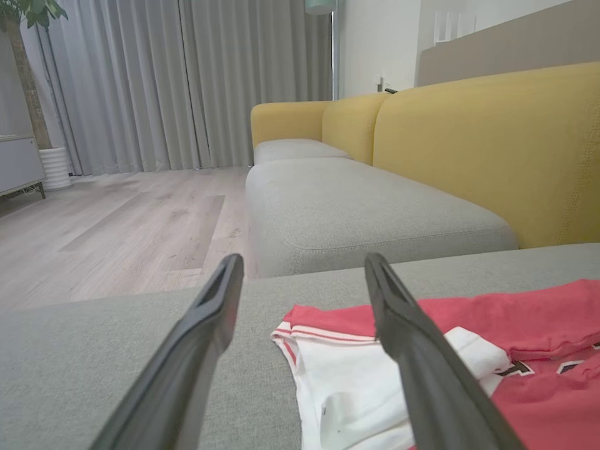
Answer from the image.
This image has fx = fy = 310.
- estimated 3D distance, pixel <463, 144> to pixel <587, 218>: 40 centimeters
- pixel <360, 117> depth estimate: 175 centimeters
- sensor-to-pixel <463, 144> distance: 91 centimeters
- distance from camera to pixel <472, 183>: 88 centimeters
- pixel <335, 353> to pixel <452, 236> dist: 49 centimeters
- pixel <587, 218> depth from viewpoint: 61 centimeters
